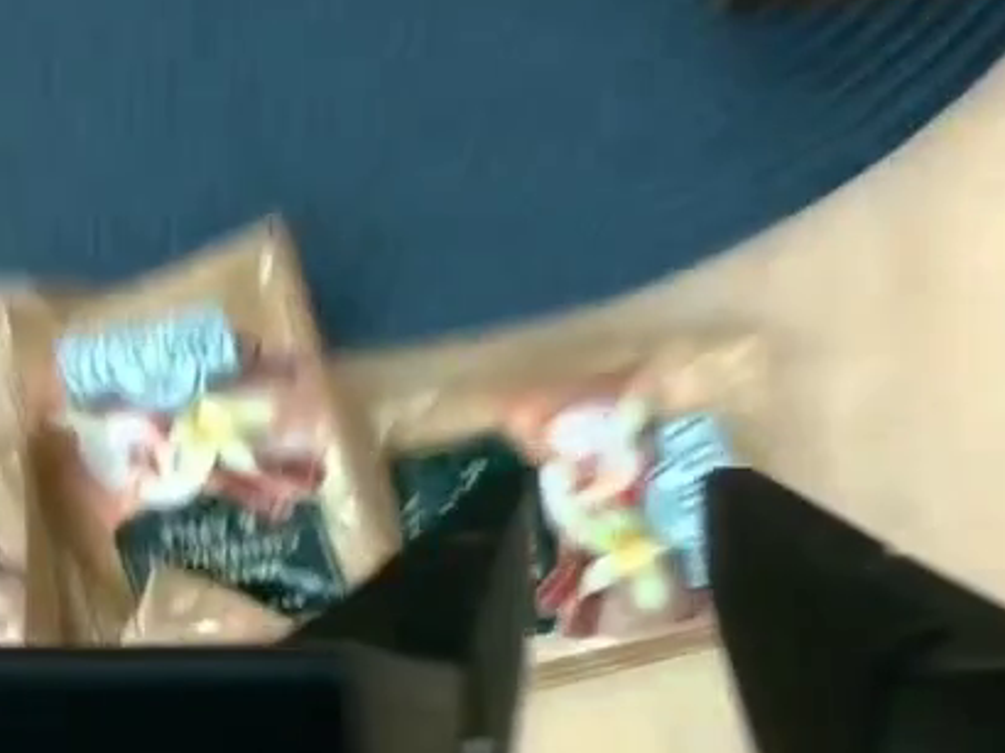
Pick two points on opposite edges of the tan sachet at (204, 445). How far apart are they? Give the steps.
True size: about 6.3 cm
Edges: (165, 269), (237, 587)
Size in pixels = sqrt((237 - 165)^2 + (587 - 269)^2) = 326 px
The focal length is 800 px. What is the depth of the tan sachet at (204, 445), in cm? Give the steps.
Distance from the camera = focal length * true size / size in pixels = 800 * 6.3 / 326 = 15.5 cm
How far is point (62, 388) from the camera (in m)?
0.15
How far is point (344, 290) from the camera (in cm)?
15.7
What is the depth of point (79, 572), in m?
0.15
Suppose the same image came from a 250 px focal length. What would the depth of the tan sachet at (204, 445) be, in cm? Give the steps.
Distance from the camera = focal length * true size / size in pixels = 250 * 6.3 / 326 = 4.8 cm
